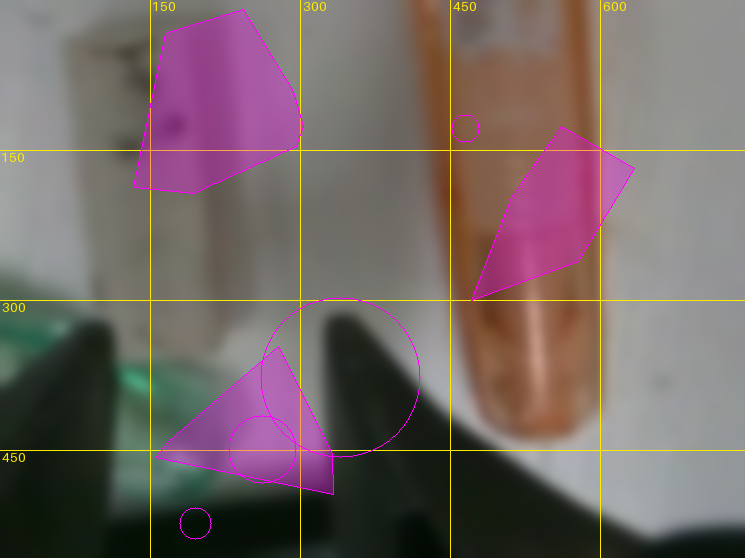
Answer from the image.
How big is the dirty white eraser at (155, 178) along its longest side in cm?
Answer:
5.4 centimeters
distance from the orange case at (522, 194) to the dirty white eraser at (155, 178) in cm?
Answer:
5.7 centimeters
